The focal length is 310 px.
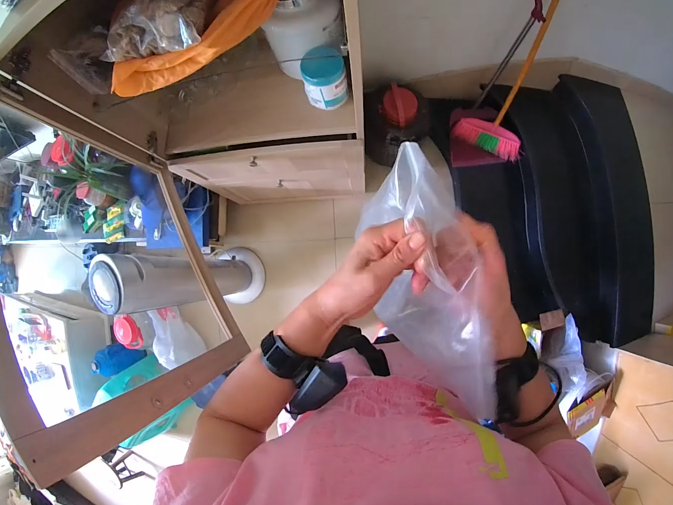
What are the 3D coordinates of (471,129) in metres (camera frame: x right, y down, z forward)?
(0.635, -0.559, 1.254)

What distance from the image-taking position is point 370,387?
0.365m

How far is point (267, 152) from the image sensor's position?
82.4 cm

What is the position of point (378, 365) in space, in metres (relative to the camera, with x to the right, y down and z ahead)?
(0.066, 0.175, 0.452)

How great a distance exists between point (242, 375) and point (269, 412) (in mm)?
60

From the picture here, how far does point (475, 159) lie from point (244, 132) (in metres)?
1.156

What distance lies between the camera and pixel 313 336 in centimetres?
31.2

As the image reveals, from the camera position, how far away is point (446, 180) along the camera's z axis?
1.503 meters

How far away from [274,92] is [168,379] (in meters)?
0.771

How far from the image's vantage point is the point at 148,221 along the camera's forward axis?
1.152m

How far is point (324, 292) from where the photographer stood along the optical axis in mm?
305

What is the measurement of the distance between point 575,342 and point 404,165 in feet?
4.580

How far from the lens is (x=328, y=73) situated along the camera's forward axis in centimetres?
59.4

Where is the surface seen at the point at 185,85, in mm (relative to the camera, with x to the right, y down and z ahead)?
(-437, -473, 714)

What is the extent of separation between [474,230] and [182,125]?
906mm

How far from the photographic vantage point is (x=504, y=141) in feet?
4.140

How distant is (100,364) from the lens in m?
1.240
